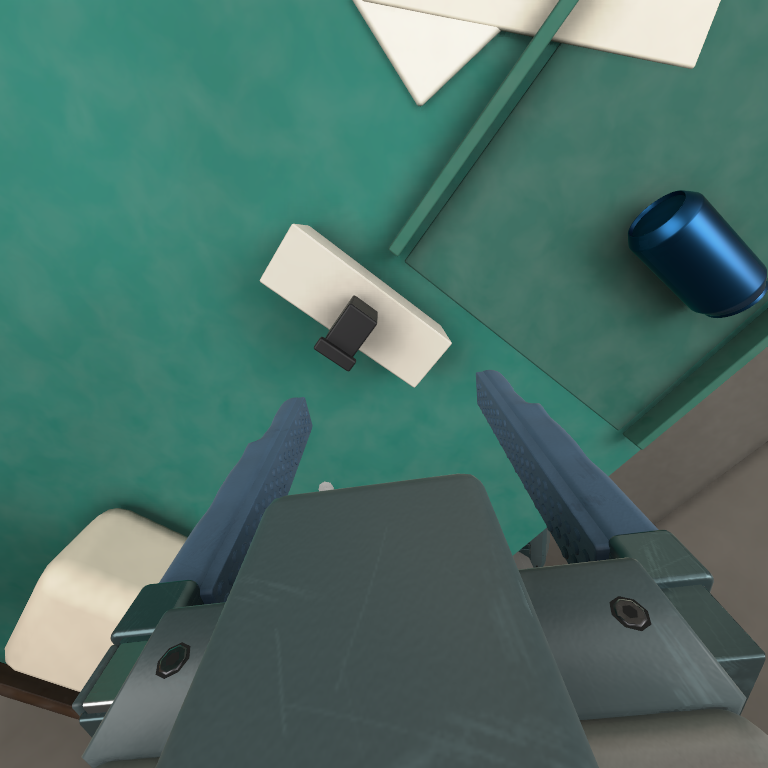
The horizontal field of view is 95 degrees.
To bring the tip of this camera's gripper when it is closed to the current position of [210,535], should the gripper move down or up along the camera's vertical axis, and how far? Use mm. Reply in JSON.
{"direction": "down", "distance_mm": 31}

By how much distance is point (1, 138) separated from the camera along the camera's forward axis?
1.091 feet

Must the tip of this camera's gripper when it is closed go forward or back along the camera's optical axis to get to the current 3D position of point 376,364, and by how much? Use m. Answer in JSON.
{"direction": "forward", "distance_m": 0.256}

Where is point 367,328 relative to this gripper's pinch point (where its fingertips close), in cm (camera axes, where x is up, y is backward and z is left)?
(5.3, -11.8, 1.7)

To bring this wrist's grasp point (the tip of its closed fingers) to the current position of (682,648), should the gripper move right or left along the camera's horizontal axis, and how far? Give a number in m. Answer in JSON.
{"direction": "right", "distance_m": 0.034}

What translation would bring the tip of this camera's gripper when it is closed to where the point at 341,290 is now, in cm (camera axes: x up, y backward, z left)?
(9.3, -15.1, 4.3)

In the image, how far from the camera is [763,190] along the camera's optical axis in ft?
1.152

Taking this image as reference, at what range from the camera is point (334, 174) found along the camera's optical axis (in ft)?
1.133

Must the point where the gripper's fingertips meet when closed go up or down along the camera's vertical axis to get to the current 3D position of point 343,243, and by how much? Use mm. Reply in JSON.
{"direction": "up", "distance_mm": 157}

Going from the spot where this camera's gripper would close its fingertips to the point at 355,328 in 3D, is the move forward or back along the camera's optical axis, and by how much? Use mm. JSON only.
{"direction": "forward", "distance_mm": 118}

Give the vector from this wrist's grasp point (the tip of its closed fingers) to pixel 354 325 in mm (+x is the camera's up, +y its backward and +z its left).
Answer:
(55, -117, 28)

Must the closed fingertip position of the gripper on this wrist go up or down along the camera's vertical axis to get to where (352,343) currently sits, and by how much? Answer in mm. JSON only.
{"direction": "up", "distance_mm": 41}

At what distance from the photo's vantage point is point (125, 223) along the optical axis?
1.187 feet

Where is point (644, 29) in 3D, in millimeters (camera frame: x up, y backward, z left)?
(305, -300, -224)

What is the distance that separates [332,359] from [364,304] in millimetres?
61

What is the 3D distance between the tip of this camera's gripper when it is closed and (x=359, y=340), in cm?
13.2

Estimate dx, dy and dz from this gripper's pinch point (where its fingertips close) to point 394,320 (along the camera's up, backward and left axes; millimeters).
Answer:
(68, -162, -6)

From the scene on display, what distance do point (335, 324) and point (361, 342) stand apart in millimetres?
26

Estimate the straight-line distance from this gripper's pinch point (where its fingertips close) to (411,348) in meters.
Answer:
0.179

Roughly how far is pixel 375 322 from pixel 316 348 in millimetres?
53
